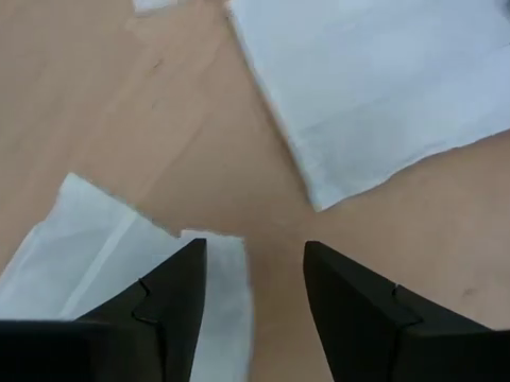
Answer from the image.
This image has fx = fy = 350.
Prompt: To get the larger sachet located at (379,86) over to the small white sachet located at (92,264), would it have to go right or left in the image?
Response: left

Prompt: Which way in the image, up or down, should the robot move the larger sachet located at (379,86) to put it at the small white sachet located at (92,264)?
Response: down

